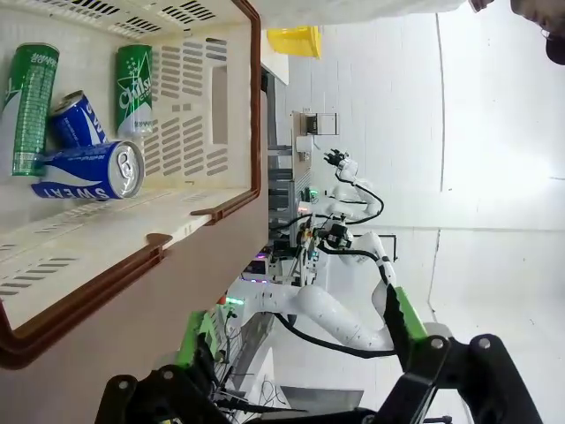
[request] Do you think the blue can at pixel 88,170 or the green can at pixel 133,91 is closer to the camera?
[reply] blue can
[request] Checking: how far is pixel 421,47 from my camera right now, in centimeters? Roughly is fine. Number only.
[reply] 380
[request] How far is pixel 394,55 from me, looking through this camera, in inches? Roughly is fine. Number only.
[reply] 155
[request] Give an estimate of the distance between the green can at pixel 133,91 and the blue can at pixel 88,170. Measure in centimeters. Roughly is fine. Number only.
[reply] 18
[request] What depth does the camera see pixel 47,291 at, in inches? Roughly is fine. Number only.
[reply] 5
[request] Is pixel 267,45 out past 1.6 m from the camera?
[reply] no
